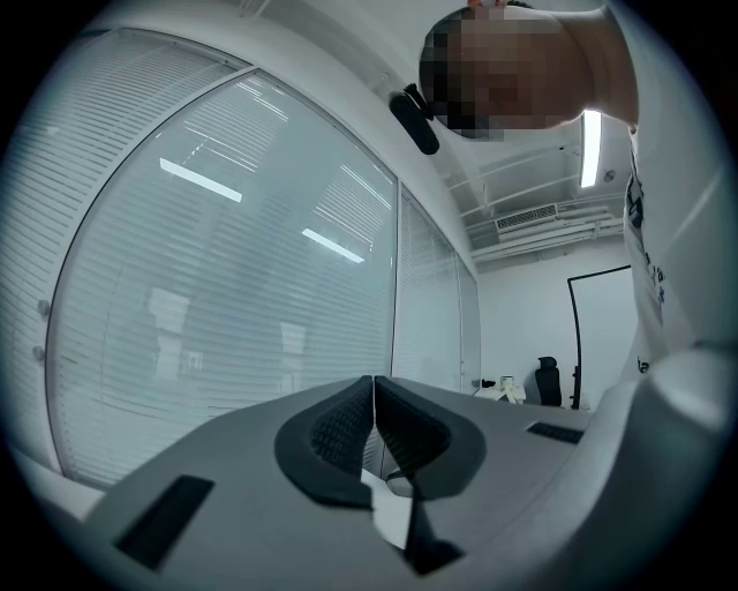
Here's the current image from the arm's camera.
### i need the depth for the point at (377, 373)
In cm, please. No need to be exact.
66

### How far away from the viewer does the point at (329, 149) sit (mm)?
640

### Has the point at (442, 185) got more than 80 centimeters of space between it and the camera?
yep

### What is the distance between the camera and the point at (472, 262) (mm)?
2227

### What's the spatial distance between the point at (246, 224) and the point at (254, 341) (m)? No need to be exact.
0.31

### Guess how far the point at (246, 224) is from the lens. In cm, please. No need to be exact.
39

